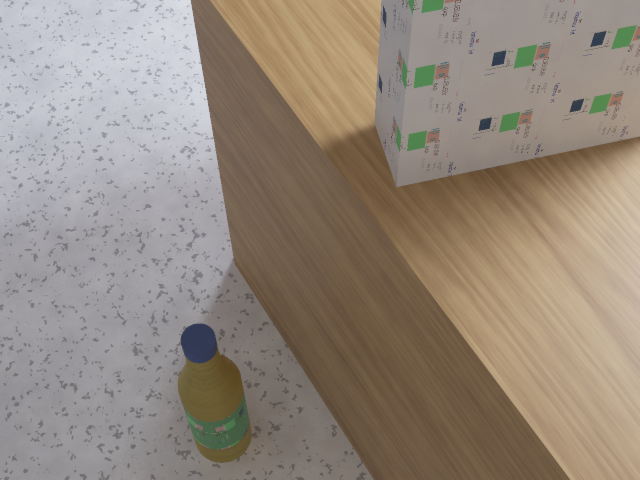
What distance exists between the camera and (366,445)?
983mm

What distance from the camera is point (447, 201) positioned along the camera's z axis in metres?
0.657

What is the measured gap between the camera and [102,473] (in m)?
1.033

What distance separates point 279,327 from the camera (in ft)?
3.607

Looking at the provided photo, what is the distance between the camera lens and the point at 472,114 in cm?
61.4

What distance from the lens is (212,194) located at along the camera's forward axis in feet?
3.983

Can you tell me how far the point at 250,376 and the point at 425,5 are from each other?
0.640 meters

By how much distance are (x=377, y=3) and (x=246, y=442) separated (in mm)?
492

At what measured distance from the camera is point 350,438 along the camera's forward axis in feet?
3.398

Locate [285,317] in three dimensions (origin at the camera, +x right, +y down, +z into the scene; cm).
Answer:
(-3.6, 8.1, 104.6)

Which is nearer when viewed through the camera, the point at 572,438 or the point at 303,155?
the point at 572,438

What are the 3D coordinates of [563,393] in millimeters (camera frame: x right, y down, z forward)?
(142, 90, 586)

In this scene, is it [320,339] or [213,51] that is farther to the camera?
[320,339]

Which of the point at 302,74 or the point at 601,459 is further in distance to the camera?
the point at 302,74

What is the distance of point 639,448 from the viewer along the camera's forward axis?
56.8cm

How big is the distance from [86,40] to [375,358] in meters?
0.745

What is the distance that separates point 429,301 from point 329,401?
17.25 inches
